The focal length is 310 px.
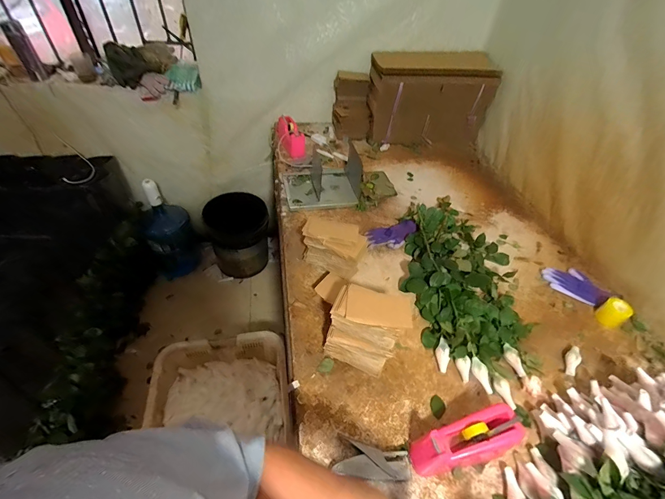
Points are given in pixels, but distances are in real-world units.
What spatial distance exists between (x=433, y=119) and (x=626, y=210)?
2.734ft

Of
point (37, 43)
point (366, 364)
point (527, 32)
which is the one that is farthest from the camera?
point (37, 43)

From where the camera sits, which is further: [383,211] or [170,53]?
[170,53]

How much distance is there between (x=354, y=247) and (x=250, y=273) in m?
1.16

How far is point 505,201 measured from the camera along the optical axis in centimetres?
129.6

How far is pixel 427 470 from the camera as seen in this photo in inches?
24.16

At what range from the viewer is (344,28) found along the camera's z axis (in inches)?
53.12

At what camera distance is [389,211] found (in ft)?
3.85

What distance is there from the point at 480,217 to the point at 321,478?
1108 mm

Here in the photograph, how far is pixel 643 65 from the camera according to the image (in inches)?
34.92

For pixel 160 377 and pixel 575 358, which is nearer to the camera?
pixel 575 358

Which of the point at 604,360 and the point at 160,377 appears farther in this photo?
the point at 160,377

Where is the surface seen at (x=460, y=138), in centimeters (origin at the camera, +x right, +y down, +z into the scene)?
(62.5, -54.2, 154.1)

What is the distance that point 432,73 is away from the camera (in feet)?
4.51

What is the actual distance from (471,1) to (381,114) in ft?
1.92

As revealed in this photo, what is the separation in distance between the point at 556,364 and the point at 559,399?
124 mm

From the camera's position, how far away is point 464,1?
1.34 metres

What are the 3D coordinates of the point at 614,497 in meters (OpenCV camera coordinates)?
(0.463, 0.407, 0.516)

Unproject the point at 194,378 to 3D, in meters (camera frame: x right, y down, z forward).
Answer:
(-0.560, 0.526, 1.280)

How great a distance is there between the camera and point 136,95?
1.33 m

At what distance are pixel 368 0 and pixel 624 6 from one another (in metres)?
0.86

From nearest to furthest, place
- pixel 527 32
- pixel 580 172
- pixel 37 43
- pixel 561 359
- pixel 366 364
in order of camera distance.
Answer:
pixel 366 364, pixel 561 359, pixel 580 172, pixel 527 32, pixel 37 43

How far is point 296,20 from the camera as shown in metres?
1.34
